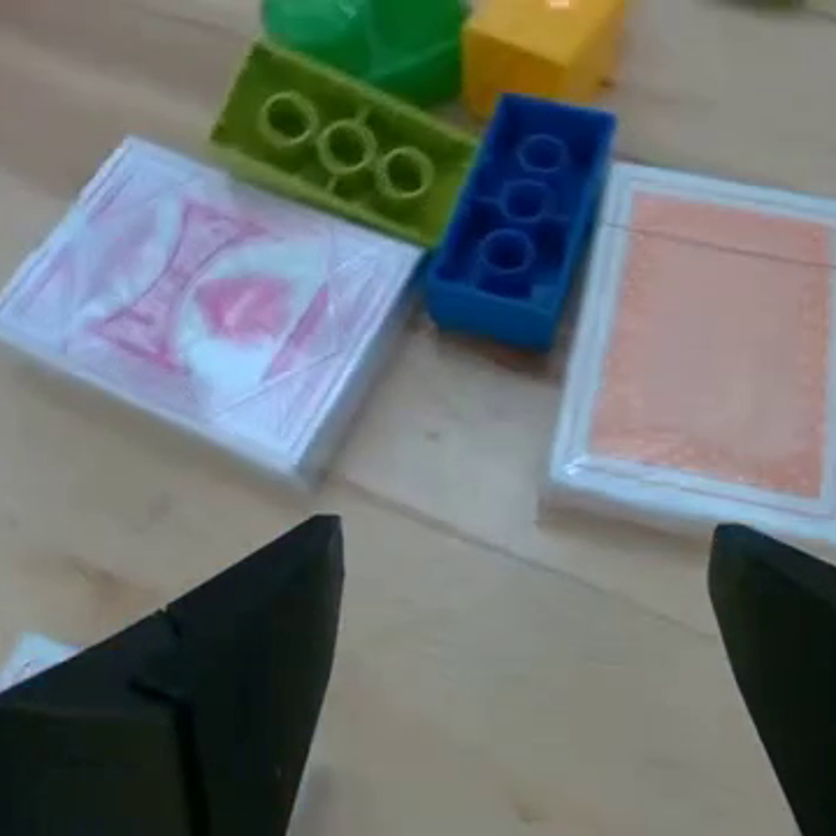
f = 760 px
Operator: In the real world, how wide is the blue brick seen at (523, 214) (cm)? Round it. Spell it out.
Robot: Three centimetres.
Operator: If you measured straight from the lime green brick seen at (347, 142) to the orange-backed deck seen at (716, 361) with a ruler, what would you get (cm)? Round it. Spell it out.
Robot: Eleven centimetres.
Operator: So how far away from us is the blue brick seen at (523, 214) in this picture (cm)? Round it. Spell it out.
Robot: Twenty centimetres.
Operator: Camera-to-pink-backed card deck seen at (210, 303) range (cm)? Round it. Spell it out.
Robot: Nineteen centimetres.
